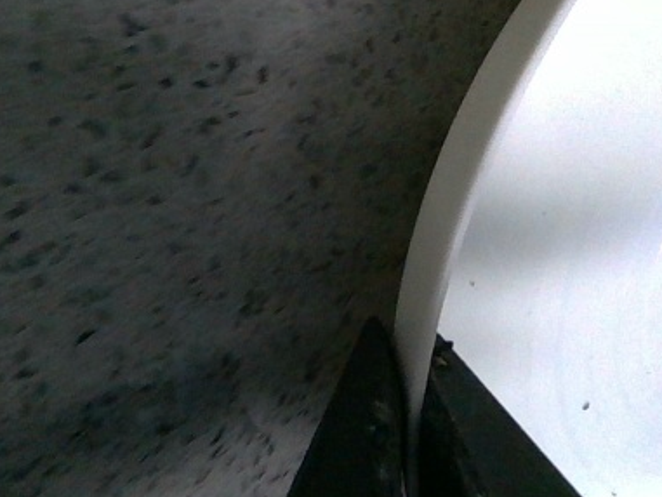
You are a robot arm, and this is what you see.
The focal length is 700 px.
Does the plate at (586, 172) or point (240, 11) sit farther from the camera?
the plate at (586, 172)
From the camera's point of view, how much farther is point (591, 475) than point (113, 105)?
approximately 50 millimeters
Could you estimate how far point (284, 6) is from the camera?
approximately 93 millimeters
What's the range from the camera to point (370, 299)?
approximately 115 millimeters
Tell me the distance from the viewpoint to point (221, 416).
approximately 106 millimeters
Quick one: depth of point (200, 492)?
approximately 107 millimeters
